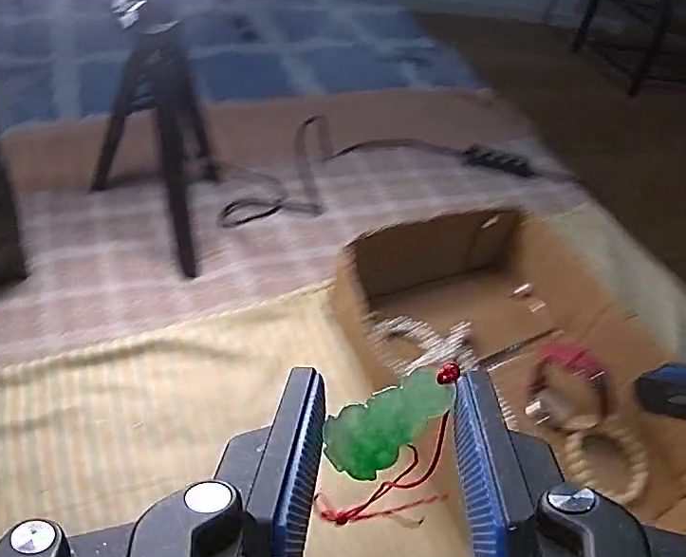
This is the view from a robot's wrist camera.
Checking: how far is the spot at <499, 27> from my camera right now?
[A] 362.2 cm
[B] 191.0 cm
B
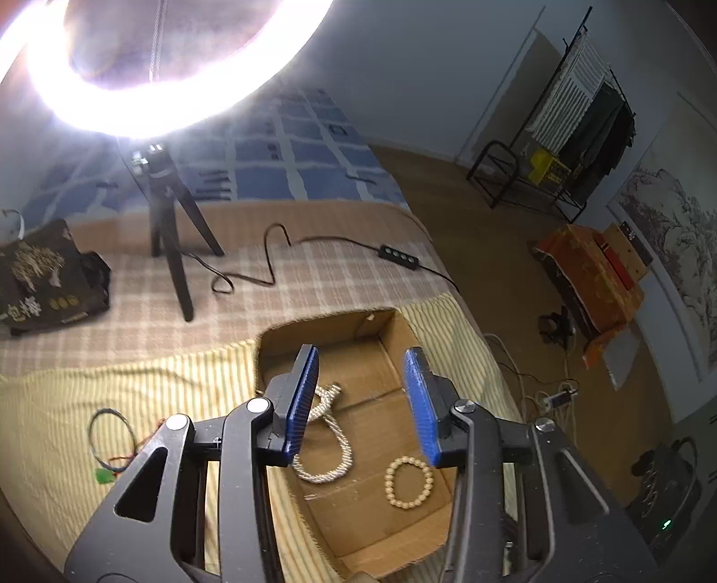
Checking: how far is the spot at <267, 234> from my camera right now?
[A] 130.9 cm
[B] 41.6 cm
[C] 73.8 cm
[D] 232.2 cm
B
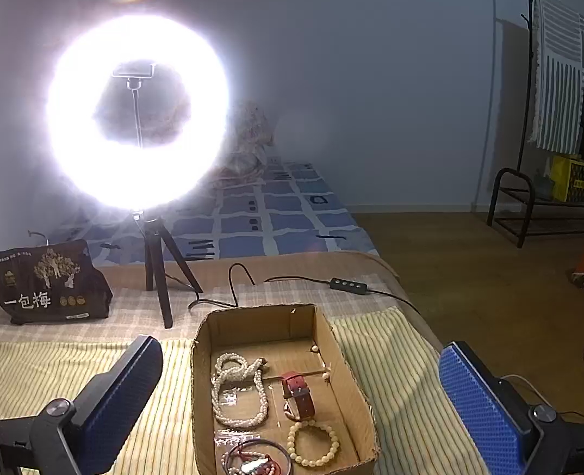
Checking: how far is the spot at <226, 321> from my camera right now?
[A] 99.6 cm
[B] 46.8 cm
B
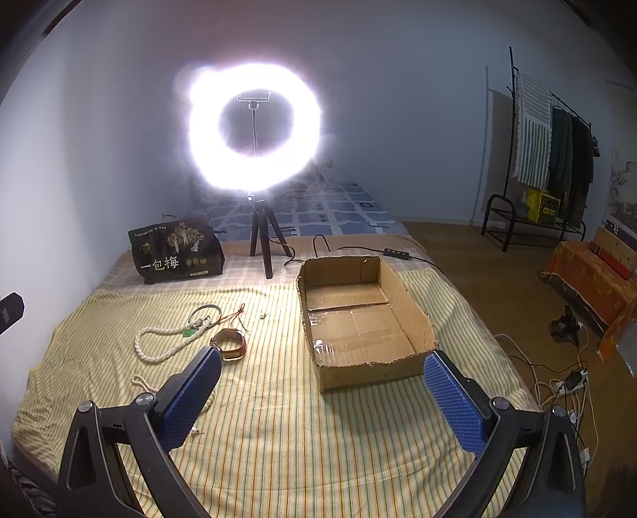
Checking: how far is the spot at <338, 102> from my camera right now?
[A] 142.3 cm
[B] 234.7 cm
[C] 52.3 cm
[D] 86.3 cm
A
